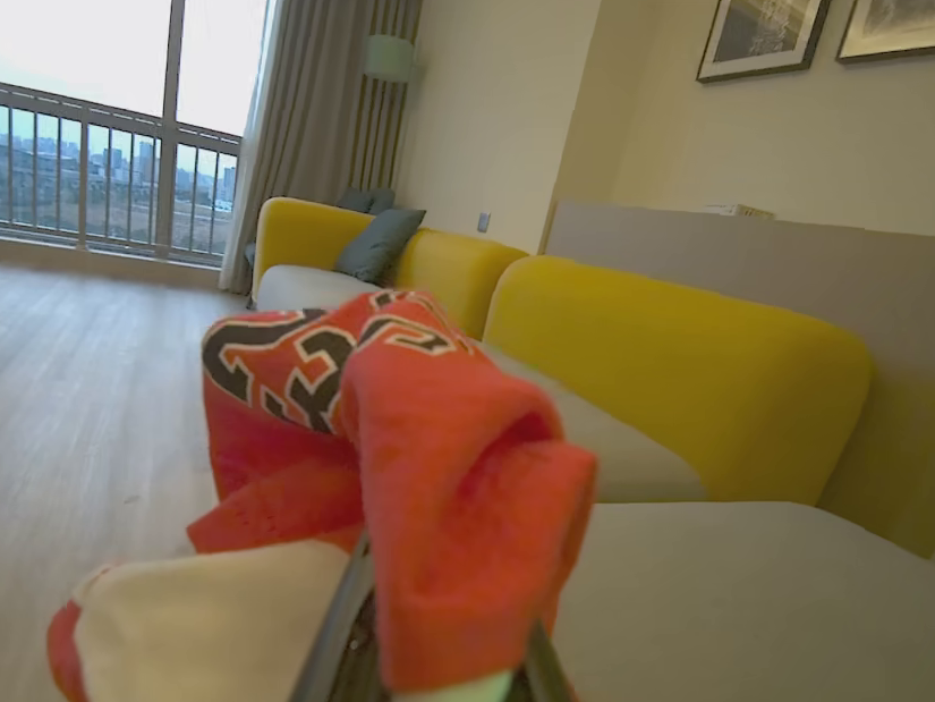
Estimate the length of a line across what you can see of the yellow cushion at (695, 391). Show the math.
Real span ≈ 105.9 cm
Endpoints: (485, 340), (851, 429)
Span in pixels = √((851 - 485)² + (429 - 340)²) = 377 px
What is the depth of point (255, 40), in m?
3.692
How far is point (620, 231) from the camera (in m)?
1.815
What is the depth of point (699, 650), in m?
0.490
